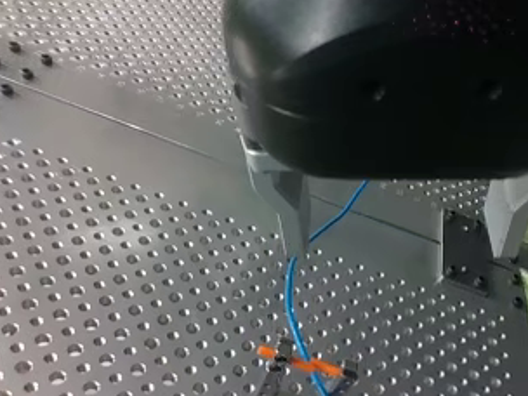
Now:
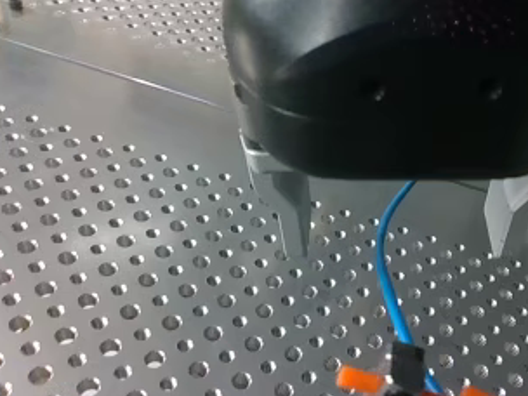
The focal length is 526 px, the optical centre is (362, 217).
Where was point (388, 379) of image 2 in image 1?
[276, 350]
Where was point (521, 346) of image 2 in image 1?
[414, 350]
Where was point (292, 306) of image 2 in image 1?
[250, 312]
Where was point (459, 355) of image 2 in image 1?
[367, 353]
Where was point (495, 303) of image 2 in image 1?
[400, 317]
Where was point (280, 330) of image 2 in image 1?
[240, 329]
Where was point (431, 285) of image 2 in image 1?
[354, 302]
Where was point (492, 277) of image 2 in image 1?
[401, 298]
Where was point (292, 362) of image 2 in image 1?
[246, 351]
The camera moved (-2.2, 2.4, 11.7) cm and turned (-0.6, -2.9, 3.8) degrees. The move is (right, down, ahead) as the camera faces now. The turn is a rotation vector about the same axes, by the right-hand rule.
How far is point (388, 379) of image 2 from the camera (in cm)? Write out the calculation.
Match in image 1: (276, 350)
Lens distortion: small
Without the rotation = (276, 350) rotated by (0.6, 2.9, -3.8) degrees = (312, 348)
Parallax in x = 312 - 388 = -76 px
Pixels from centre = 312 - 362 = -50 px
Depth = (focal length * move right - pixels from centre * move ahead) / parallax = (526 * (-2.2) - (-50) * 11.7) / (-76) = (-1157.2 - (-585)) / (-76) = -572.2 / (-76) = 7.5 cm
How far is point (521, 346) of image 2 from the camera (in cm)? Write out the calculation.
Match in image 1: (414, 350)
Lens distortion: small
Without the rotation = (414, 350) rotated by (0.6, 2.9, -3.8) degrees = (449, 340)
Parallax in x = 449 - 521 = -72 px
Pixels from centre = 449 - 362 = 87 px
Depth = (focal length * move right - pixels from centre * move ahead) / parallax = (526 * (-2.2) - 87 * 11.7) / (-72) = (-1157.2 - 1017.9) / (-72) = -2175.1 / (-72) = 30.2 cm
